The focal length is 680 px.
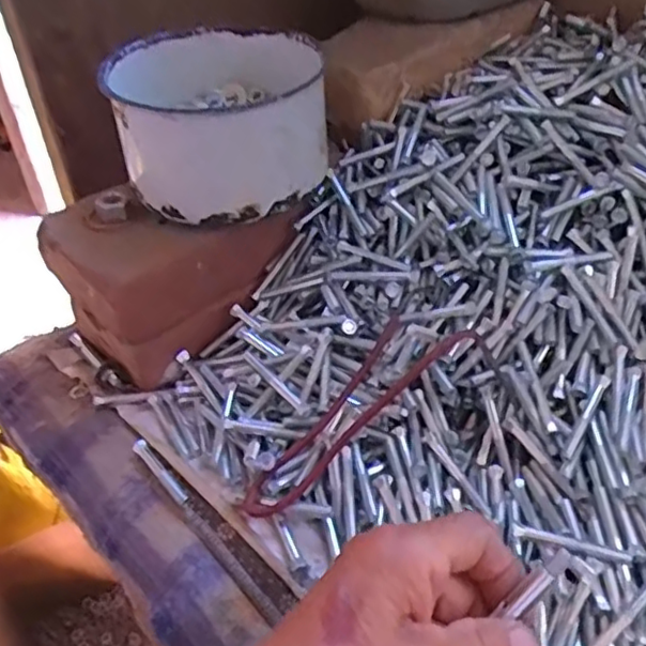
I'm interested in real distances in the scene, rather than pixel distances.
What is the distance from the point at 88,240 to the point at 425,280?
0.22 metres

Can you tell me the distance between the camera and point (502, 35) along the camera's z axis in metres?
0.56

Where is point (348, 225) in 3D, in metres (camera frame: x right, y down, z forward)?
(0.018, -0.069, 0.476)

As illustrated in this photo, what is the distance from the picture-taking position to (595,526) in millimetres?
345

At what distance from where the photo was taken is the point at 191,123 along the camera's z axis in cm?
38.7

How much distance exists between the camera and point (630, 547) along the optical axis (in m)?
0.34

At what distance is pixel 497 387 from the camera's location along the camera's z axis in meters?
0.41

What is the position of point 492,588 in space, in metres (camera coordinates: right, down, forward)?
(0.070, 0.109, 0.277)

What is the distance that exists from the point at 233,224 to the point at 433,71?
0.21 meters

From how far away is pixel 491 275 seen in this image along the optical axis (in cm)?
43.3

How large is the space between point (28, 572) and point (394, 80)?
615 mm

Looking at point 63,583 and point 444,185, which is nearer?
point 444,185

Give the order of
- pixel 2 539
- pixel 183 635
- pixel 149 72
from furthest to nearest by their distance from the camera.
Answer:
pixel 2 539
pixel 149 72
pixel 183 635

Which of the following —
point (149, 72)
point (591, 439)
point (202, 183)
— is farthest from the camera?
point (149, 72)

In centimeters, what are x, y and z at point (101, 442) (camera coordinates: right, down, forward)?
(-14.1, 7.6, 42.9)

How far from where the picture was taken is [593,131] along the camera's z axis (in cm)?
45.9

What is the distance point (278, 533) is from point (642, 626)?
7.33 inches

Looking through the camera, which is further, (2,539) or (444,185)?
(2,539)

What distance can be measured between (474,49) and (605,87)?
12.6 cm

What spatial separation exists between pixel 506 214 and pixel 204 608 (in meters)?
0.29

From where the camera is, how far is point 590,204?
444mm

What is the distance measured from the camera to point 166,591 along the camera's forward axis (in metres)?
0.35

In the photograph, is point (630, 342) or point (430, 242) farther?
point (430, 242)
